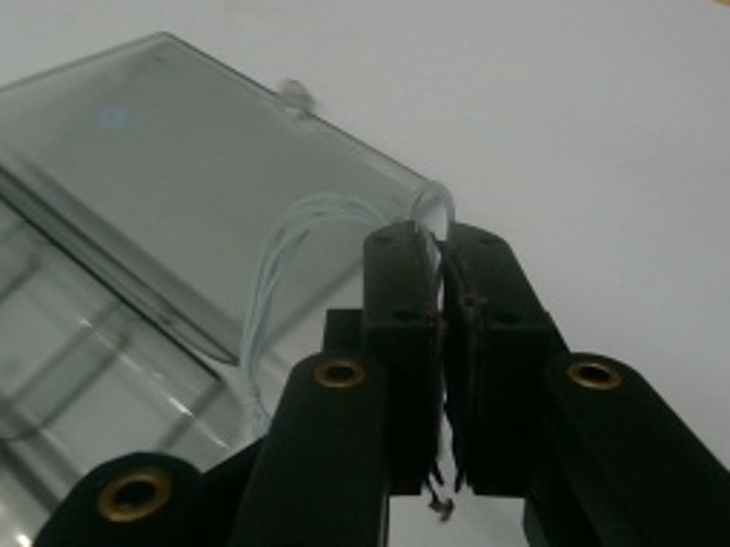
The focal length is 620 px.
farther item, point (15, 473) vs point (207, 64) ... Point (207, 64)
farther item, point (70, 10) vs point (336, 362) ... Point (70, 10)
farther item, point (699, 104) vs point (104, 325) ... Point (699, 104)
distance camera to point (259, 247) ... 10.4 inches
